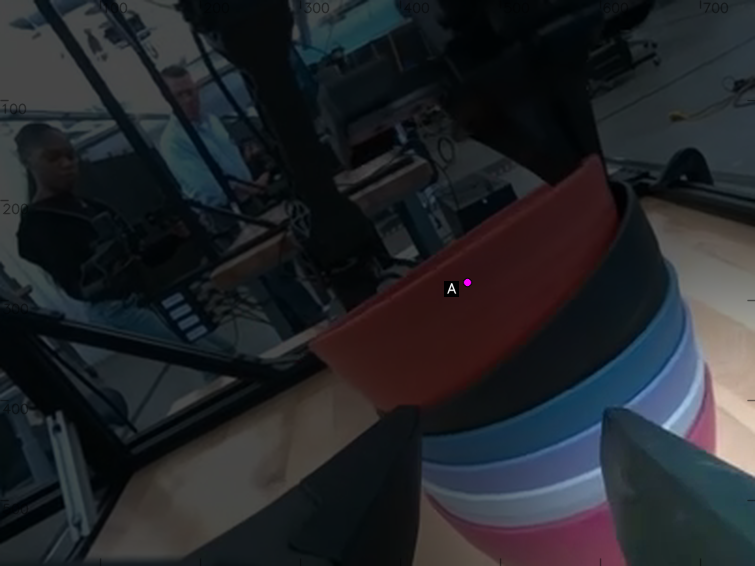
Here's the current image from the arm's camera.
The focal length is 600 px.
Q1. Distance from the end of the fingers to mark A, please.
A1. 9.8 centimeters

